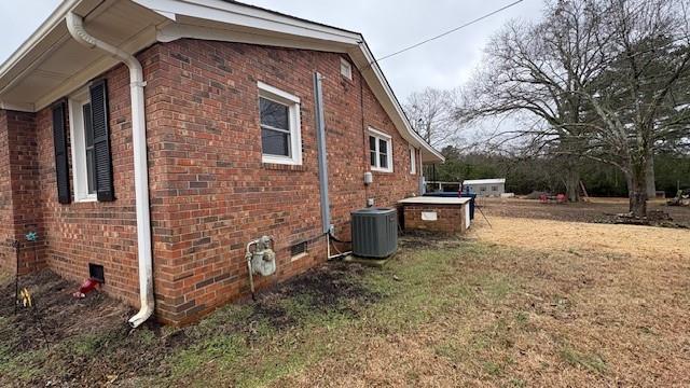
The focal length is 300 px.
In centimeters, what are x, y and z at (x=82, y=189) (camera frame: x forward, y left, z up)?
(412, 356, 7)

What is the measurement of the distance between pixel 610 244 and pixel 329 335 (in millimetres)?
7037

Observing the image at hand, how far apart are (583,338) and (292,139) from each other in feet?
13.7

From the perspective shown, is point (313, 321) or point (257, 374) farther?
point (313, 321)

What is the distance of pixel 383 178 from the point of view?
824cm

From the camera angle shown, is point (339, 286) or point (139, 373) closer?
point (139, 373)

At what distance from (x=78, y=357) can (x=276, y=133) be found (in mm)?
3269

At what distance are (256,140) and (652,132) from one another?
16.5 m

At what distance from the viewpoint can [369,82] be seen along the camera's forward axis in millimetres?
7605

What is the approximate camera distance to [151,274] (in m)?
3.01

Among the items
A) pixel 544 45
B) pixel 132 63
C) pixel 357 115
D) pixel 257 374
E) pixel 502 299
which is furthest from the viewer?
pixel 544 45

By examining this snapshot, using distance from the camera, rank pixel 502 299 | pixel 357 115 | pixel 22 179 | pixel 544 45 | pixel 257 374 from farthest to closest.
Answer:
pixel 544 45 > pixel 357 115 > pixel 22 179 > pixel 502 299 > pixel 257 374

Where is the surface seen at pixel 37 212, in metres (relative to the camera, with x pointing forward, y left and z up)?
(4.80, 4.86, -0.30)

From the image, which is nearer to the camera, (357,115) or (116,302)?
(116,302)

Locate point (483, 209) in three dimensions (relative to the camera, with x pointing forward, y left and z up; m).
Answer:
(17.39, -7.93, -0.89)

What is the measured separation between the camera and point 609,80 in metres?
13.7

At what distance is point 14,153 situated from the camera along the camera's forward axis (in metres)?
4.65

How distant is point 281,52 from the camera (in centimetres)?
451

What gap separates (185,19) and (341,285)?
357 centimetres

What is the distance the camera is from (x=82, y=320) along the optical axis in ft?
10.6

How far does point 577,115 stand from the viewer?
17781 millimetres

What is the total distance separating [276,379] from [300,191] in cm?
286

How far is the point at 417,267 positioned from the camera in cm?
496
